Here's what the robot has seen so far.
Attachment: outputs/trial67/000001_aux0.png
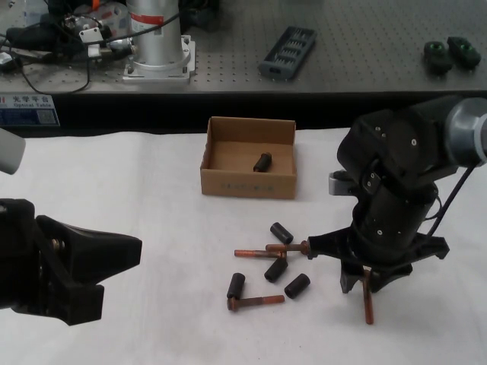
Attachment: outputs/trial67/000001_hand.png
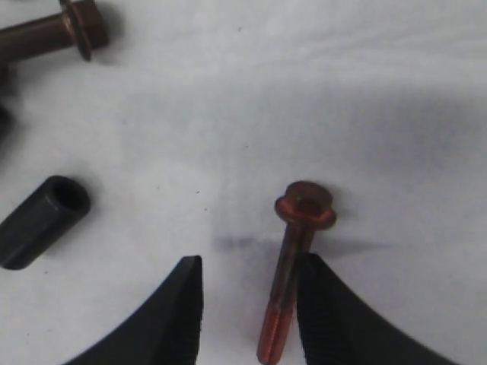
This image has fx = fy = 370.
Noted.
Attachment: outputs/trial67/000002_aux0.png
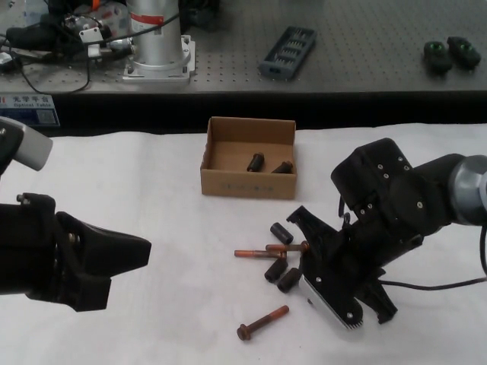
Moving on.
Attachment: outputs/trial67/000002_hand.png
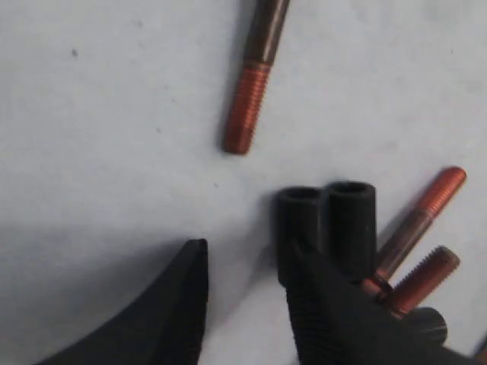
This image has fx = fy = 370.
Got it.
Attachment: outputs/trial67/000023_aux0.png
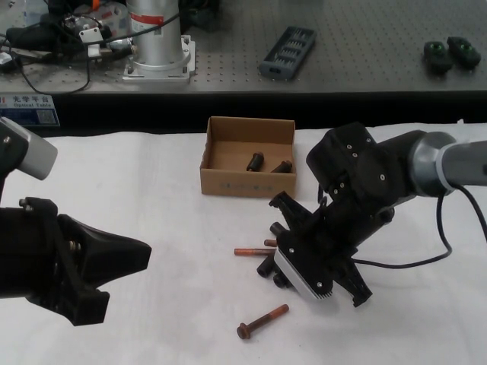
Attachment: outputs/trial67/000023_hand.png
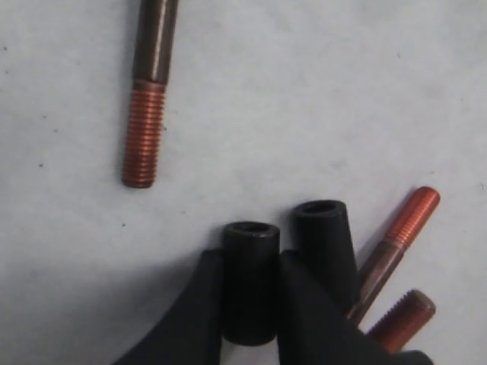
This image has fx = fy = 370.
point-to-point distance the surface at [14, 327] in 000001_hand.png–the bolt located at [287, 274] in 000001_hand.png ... 12.5 centimetres
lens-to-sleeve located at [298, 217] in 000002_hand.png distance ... 12.0 centimetres
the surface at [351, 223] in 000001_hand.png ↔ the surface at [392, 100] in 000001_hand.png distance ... 4.8 centimetres
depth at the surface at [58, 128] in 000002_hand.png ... 9.7 centimetres
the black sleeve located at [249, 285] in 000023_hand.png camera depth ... 10.5 centimetres
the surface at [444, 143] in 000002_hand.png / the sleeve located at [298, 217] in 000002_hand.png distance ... 8.9 centimetres
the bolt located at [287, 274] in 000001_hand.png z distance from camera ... 13.5 centimetres
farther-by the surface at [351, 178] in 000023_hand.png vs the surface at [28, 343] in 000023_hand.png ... 3.3 centimetres
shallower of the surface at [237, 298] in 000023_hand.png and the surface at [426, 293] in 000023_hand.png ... the surface at [237, 298] in 000023_hand.png
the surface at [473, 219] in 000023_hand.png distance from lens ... 16.2 centimetres
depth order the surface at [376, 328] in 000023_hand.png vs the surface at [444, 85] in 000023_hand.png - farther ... the surface at [444, 85] in 000023_hand.png
